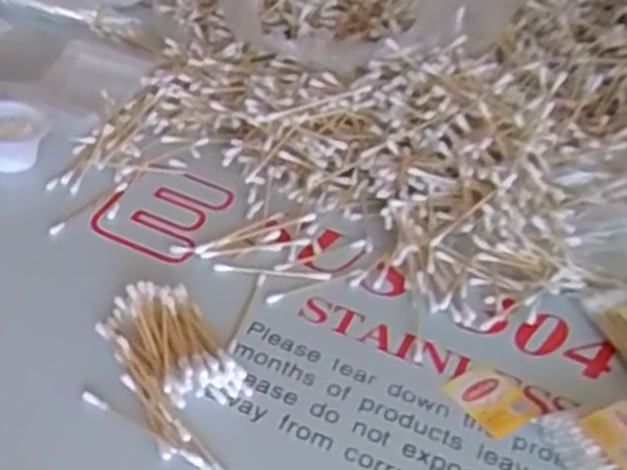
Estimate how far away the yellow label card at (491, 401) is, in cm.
47.2
